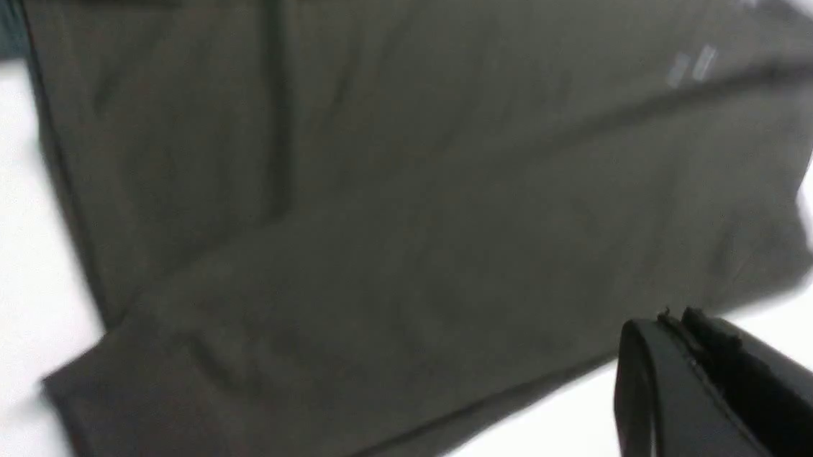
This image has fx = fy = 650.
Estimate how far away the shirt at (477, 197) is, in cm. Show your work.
Physical size ≈ 46.6 cm
Edges: (60, 197), (799, 197)
Apparent size = 799 − 60 = 739 px
Distance = focal length × physical size / apparent size = 650 × 46.6 / 739 = 41.0 cm
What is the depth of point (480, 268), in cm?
37.1
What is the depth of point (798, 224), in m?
0.45
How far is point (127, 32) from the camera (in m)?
0.41
